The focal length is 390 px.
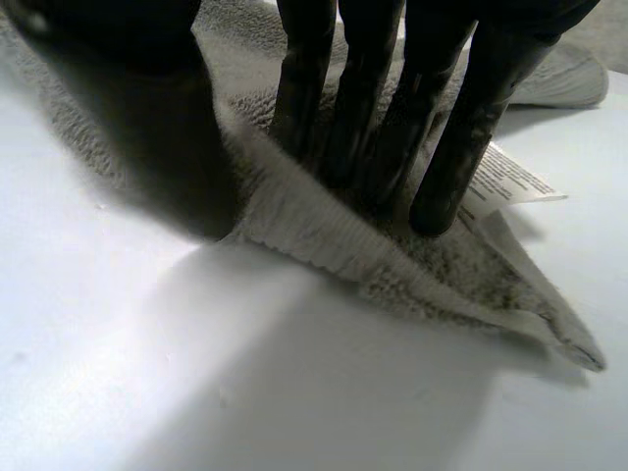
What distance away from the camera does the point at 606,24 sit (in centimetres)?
49.5
